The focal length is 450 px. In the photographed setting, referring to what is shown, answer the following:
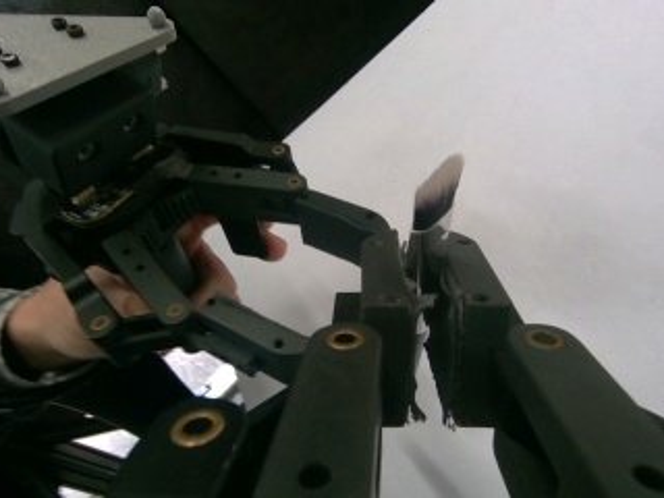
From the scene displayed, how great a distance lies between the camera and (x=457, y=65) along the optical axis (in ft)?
1.301

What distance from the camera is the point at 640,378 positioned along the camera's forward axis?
16.6cm

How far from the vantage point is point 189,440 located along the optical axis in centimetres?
5.8

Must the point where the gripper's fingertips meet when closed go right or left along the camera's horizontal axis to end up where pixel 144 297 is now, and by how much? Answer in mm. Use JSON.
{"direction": "left", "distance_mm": 80}

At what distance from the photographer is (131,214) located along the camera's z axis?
0.600ft

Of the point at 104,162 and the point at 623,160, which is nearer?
the point at 104,162

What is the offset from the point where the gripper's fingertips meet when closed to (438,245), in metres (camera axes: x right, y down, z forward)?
(0.005, -0.007, -0.013)

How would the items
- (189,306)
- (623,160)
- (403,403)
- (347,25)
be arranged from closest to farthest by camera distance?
1. (403,403)
2. (189,306)
3. (623,160)
4. (347,25)

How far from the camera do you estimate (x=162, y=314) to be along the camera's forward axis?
5.81 inches

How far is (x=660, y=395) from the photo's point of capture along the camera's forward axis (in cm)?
15.9

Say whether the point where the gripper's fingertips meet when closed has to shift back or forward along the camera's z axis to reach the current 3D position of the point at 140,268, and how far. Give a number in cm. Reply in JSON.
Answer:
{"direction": "forward", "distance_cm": 5.2}

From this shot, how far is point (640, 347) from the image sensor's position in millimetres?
172

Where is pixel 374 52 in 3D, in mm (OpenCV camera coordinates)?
(121, -550, 1253)

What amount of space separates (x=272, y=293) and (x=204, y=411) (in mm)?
290

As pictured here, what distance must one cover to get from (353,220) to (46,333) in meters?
0.175

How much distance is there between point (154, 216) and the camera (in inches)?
7.53

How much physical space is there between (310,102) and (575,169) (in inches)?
43.32

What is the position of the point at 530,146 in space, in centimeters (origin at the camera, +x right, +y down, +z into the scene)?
(12.8, -6.6, 28.0)

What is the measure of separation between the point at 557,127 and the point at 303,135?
0.282 meters

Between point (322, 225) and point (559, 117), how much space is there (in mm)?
200

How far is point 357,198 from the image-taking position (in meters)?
0.361

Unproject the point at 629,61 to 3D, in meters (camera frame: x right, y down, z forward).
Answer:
(0.191, -0.121, 0.271)

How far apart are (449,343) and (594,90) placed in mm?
269

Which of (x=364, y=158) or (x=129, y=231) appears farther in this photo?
(x=364, y=158)

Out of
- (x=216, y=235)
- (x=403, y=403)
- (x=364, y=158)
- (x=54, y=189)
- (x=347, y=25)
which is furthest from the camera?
(x=347, y=25)

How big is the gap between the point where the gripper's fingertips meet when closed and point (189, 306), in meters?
0.075

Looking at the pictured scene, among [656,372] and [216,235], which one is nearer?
[656,372]
